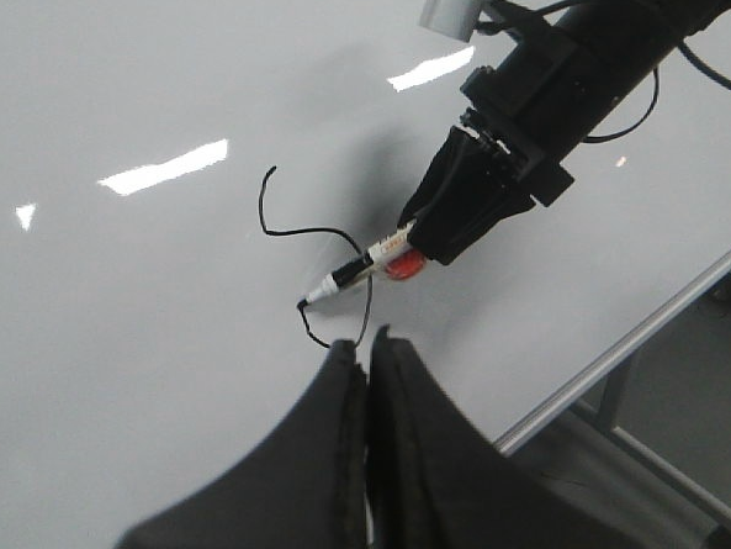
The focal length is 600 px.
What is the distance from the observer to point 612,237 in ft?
1.759

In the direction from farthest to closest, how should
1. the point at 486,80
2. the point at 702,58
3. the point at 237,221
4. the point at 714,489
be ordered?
the point at 714,489, the point at 702,58, the point at 237,221, the point at 486,80

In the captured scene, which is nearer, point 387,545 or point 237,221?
point 387,545

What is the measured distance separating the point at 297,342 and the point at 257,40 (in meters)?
0.191

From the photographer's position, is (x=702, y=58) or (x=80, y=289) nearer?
(x=80, y=289)

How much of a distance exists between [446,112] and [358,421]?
0.381 metres

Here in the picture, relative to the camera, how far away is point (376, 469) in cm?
10.0

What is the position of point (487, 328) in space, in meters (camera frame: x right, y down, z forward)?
(0.095, 0.042, 0.469)

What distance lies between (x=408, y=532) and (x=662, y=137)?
594mm

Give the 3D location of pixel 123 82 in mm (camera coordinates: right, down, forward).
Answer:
(-134, -107, 335)

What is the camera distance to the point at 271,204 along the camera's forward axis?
0.379 m

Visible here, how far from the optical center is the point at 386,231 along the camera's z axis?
0.421 m

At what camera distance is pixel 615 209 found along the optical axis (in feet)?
1.764

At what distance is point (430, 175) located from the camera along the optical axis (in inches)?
14.25

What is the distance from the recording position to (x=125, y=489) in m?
0.343

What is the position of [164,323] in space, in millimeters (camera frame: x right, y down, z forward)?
(-114, 28, 349)

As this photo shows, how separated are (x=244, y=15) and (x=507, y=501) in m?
0.364

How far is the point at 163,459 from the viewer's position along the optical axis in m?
0.352

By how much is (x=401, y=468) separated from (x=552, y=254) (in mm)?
452

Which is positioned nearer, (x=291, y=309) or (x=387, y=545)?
(x=387, y=545)

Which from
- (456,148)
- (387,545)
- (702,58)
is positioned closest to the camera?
(387,545)

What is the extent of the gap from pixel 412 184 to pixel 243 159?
0.124 metres

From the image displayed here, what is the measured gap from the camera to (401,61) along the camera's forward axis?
0.422 metres
